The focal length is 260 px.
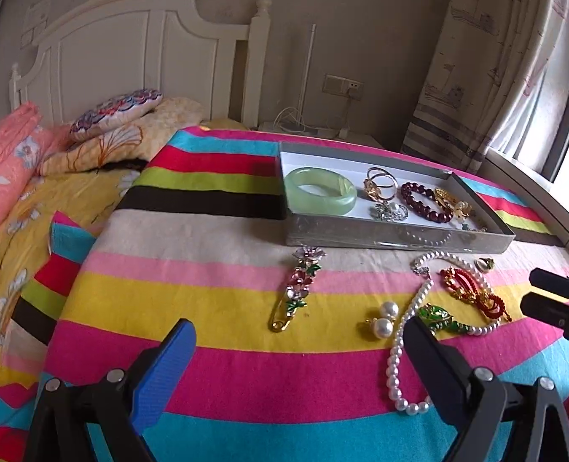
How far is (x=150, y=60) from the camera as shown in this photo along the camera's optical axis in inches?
32.42

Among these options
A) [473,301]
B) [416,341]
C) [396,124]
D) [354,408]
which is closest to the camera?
[416,341]

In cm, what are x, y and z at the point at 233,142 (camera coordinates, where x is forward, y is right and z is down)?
(40.2, -8.4, -14.6)

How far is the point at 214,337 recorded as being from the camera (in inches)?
5.63

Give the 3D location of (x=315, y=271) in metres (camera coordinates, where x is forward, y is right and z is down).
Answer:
(0.196, 0.024, 0.031)

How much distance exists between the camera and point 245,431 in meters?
0.101

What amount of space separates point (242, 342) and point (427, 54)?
133.3cm

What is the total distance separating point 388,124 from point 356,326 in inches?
46.69

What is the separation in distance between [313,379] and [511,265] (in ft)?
0.965

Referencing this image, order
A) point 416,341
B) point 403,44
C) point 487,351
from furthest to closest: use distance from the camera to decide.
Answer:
point 403,44
point 487,351
point 416,341

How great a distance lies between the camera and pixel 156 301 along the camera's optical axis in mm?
157

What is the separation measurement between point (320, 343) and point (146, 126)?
806mm

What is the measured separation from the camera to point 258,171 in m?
0.321

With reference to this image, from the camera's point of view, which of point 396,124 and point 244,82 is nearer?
point 244,82

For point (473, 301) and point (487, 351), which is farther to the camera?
point (473, 301)

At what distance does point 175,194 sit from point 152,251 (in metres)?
0.089

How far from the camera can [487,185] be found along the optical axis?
46.4 centimetres

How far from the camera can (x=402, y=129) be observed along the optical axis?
110.7cm

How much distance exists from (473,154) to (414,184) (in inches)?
20.12

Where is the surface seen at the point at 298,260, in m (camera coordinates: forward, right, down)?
(0.203, 0.011, 0.023)

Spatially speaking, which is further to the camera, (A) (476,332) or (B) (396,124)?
(B) (396,124)

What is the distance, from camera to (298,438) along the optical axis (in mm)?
100

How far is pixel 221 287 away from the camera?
0.175 meters
